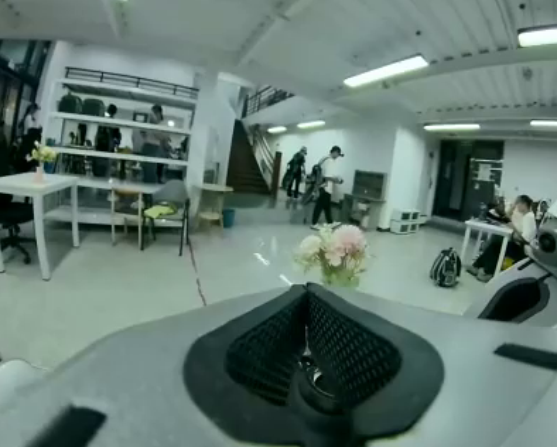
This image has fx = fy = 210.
Which is at less depth: point (344, 0) or point (403, 81)?
point (344, 0)
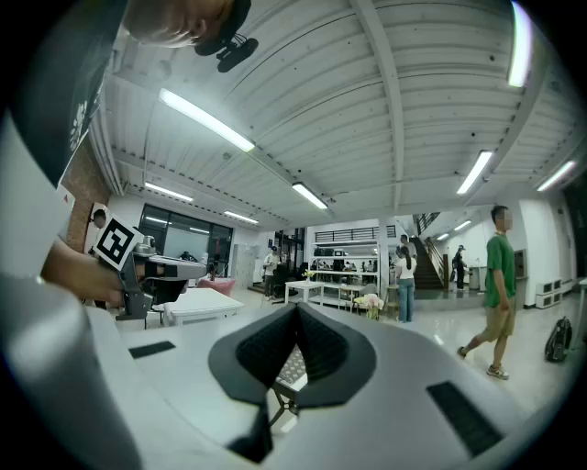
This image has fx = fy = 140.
Which is at less depth: point (176, 171) or point (213, 298)?
point (213, 298)
